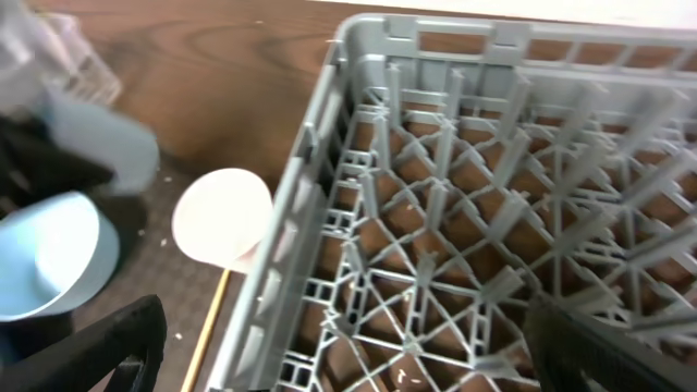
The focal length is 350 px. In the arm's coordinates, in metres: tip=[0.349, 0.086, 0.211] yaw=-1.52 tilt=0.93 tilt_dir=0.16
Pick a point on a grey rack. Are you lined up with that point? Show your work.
Grey rack: at (589, 130)
Going straight down, the gripper lands at: (382, 364)
Error right in the image ~ 0.210 m
Error up in the image ~ 0.205 m
Image right, in the arm's axes = (cos(yaw), sin(yaw)) = (cos(-1.52), sin(-1.52)) = (0.051, -0.999)
Image up, in the arm's axes = (-sin(yaw), cos(yaw)) = (0.999, 0.051)
Move = error right * image right + error up * image up = 0.210 * (0.051, -0.999) + 0.205 * (0.999, 0.051) = (0.216, -0.199) m
New position = tip + move = (0.349, 0.086) + (0.216, -0.199) = (0.565, -0.113) m
Length of the move = sqrt(0.216**2 + (-0.199)**2) = 0.294 m
Lined up (within 0.02 m)? 0.294 >= 0.02, so no
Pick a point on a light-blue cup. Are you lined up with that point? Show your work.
Light-blue cup: at (59, 237)
Going straight down, the gripper lands at: (382, 364)
Error right in the image ~ -0.333 m
Error up in the image ~ 0.118 m
Image right, in the arm's axes = (cos(yaw), sin(yaw)) = (cos(-1.52), sin(-1.52)) = (0.051, -0.999)
Image up, in the arm's axes = (-sin(yaw), cos(yaw)) = (0.999, 0.051)
Move = error right * image right + error up * image up = -0.333 * (0.051, -0.999) + 0.118 * (0.999, 0.051) = (0.101, 0.339) m
New position = tip + move = (0.349, 0.086) + (0.101, 0.339) = (0.450, 0.425) m
Length of the move = sqrt(0.101**2 + 0.339**2) = 0.354 m
Lined up (within 0.02 m)? 0.354 >= 0.02, so no
